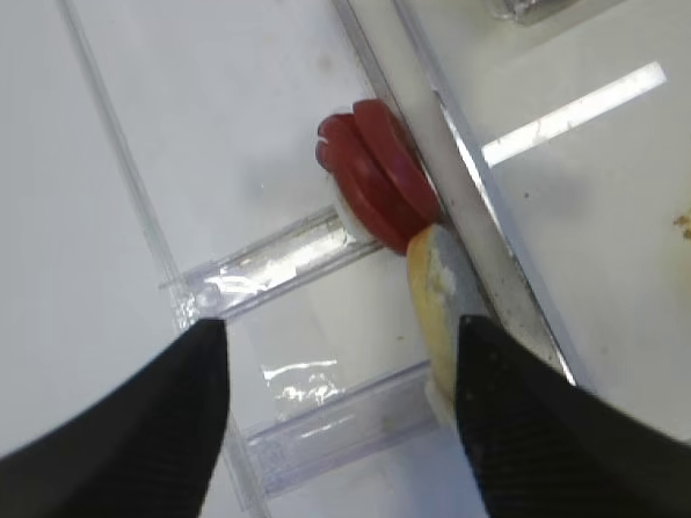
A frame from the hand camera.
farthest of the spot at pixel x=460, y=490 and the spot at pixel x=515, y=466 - the spot at pixel x=460, y=490
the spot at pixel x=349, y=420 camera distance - 33.2 centimetres
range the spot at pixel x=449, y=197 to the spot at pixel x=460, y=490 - 15.9 centimetres
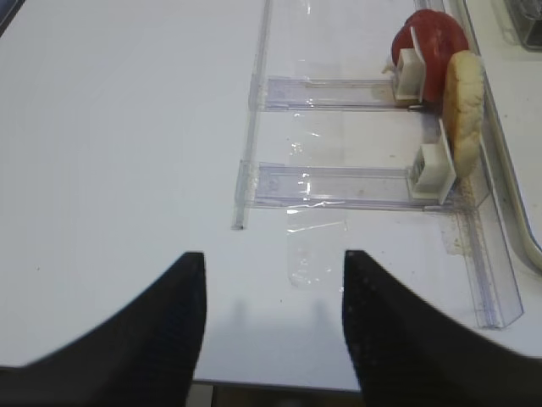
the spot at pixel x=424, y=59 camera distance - 32.4 centimetres
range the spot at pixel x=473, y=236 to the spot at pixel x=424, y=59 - 13.9 centimetres
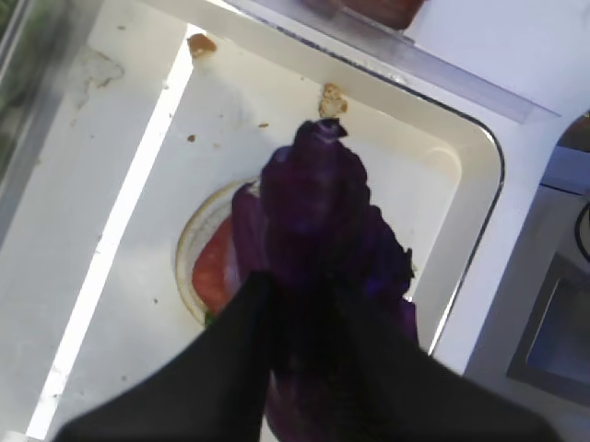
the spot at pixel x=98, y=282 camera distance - 22.7 centimetres
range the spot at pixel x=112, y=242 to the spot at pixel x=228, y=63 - 10.8 centimetres
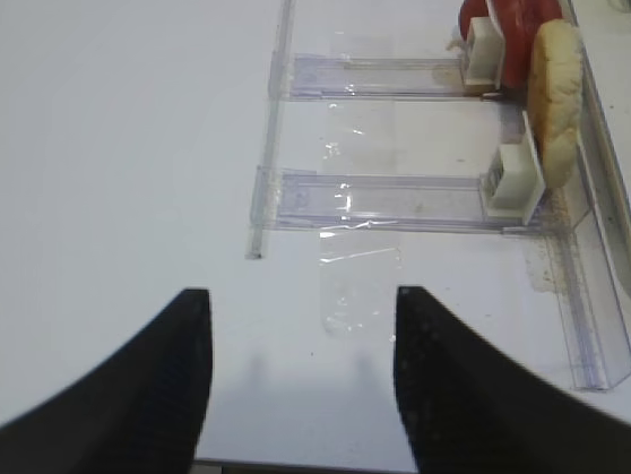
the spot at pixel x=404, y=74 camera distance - 37.6 centimetres
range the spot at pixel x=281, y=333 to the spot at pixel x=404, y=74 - 20.0 centimetres
